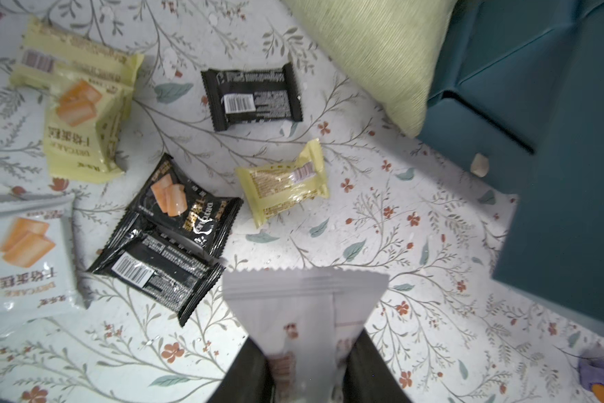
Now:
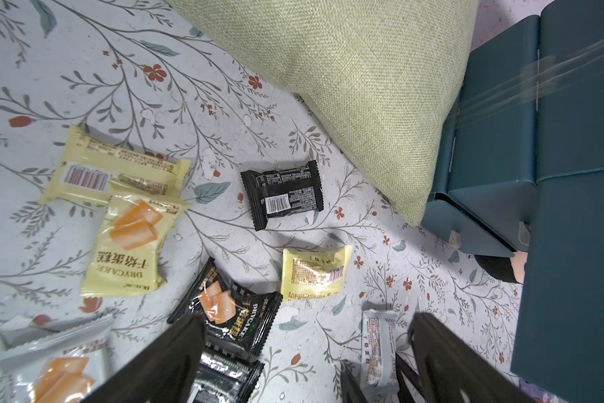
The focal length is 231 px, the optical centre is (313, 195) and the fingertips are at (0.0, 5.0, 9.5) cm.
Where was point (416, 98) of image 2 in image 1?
out of view
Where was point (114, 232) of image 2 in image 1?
[60, 109]
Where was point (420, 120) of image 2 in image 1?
out of view
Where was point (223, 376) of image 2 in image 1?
[178, 267]
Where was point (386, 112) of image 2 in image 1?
out of view
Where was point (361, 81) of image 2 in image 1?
out of view
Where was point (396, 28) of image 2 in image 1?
out of view
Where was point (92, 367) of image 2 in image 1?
[52, 232]
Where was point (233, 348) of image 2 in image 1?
[190, 245]
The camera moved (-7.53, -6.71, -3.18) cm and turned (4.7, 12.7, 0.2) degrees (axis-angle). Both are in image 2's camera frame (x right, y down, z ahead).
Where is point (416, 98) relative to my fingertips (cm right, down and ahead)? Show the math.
In image 1: out of view, so can't triangulate
Depth ≈ 19.6 cm
Right of the camera ≈ 8.8 cm
Down from the camera ≈ -7.7 cm
From the fingertips = (right, down, depth) - fingertips = (8.8, -7.7, 19.6) - (0.0, 5.0, 9.5) = (8.8, -12.7, 10.1) cm
Between the fingers? no
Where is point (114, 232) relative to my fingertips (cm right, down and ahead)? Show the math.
In image 1: (60, 109)
Lens distortion: small
With the camera's turn undone = (60, 109) rotated by (-4.7, -12.7, -0.2) degrees = (-79, 105)
Shift in x = -79 - 114 = -193 px
Pixels from centre = -79 - 313 = -392 px
Depth = (focal length × move right - pixels from centre × move ahead) / shift = (231 × (-7.53) - (-392) × (-3.18)) / (-193) = (-1739.43 - 1246.56) / (-193) = -2985.99 / (-193) = 15.5 cm
Right of the camera = (x - centre x) × depth / focal length = (114 - 313) × 15.5 / 231 = -13.4 cm
Down from the camera = (y - centre y) × depth / focal length = (232 - 195) × 15.5 / 231 = 2.5 cm
From the fingertips = (right, down, depth) - fingertips = (-13.4, 2.5, 15.5) - (0.0, 5.0, 9.5) = (-13.4, -2.5, 6.0) cm
Between the fingers? no
